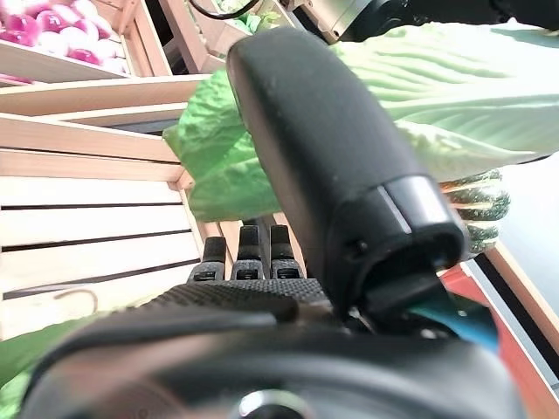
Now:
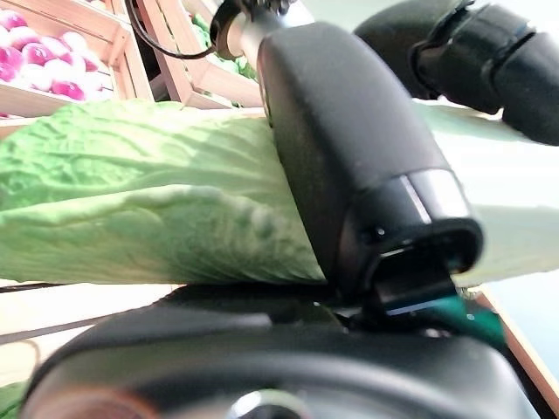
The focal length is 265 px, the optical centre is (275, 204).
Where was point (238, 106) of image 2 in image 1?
hidden
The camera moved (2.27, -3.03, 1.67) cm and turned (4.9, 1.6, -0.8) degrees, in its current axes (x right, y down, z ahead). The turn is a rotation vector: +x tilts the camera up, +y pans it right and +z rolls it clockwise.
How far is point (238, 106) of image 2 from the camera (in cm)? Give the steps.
In image 1: hidden, so can't triangulate
Depth by eye ~ 66.7 cm
